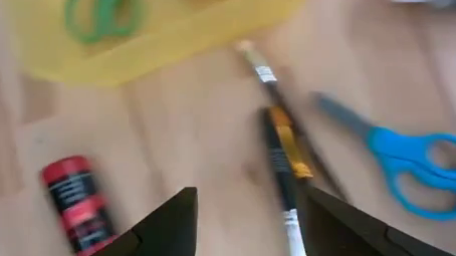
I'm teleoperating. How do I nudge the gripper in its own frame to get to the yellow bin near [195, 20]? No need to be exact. 27 millimeters left, 58 millimeters up and 104 millimeters forward, gripper frame.
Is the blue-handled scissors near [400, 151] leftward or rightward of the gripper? Right, I think.
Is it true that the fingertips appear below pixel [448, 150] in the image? Yes.
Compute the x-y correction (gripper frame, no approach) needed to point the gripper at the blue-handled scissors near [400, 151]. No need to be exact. The in-plane displacement from the gripper axis to the blue-handled scissors near [400, 151] amounts to 107 millimeters right and 22 millimeters down.
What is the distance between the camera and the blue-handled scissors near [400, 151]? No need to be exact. That's 217 millimeters.
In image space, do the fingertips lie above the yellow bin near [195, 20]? No.
